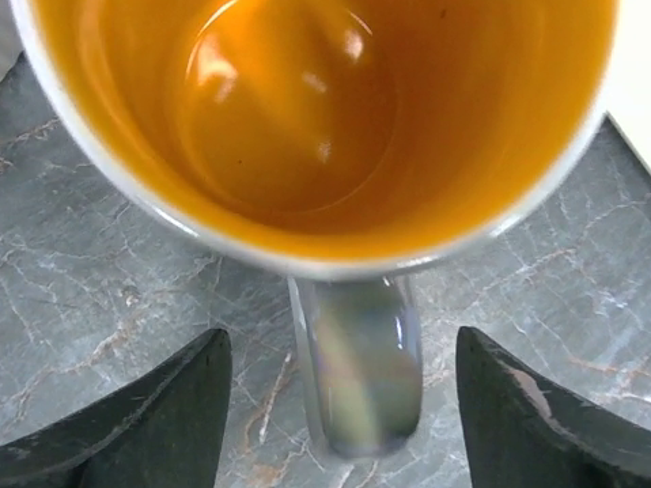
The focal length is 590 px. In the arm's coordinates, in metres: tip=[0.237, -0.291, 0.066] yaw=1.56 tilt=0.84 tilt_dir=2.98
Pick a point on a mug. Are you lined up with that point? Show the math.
Mug: at (335, 78)
Spot straight below the gripper: (341, 343)
Error right in the image ≈ 0.005 m
Error up in the image ≈ 0.076 m
Image right, in the arm's axes = (cos(yaw), sin(yaw)) = (cos(1.56), sin(1.56)) = (0.011, 1.000)
Image up, in the arm's axes = (-sin(yaw), cos(yaw)) = (-1.000, 0.011)
Move = error right * image right + error up * image up = 0.005 * (0.011, 1.000) + 0.076 * (-1.000, 0.011) = (-0.076, 0.006) m
Target = tip + move = (0.237, -0.291) + (-0.076, 0.006) = (0.161, -0.285) m
Distance to move = sqrt((-0.076)^2 + 0.006^2) = 0.076 m
Lined up (within 0.02 m)? 0.076 >= 0.02, so no
